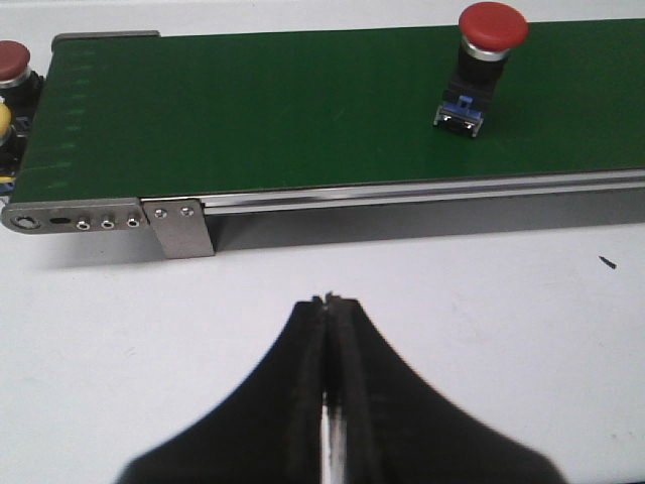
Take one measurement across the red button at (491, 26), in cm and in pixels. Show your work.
True size ≈ 3.7 cm
Opposite edges: (460, 26), (527, 26)
Apparent size = 527 - 460 = 67 px
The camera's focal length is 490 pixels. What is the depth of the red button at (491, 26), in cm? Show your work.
Distance from the camera = focal length * true size / apparent size = 490 * 3.7 / 67 = 27.1 cm
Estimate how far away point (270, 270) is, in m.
0.35
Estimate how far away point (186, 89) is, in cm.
34.6
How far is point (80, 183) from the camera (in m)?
0.30
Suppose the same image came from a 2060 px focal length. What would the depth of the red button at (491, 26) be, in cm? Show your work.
Distance from the camera = focal length * true size / apparent size = 2060 * 3.7 / 67 = 113.8 cm
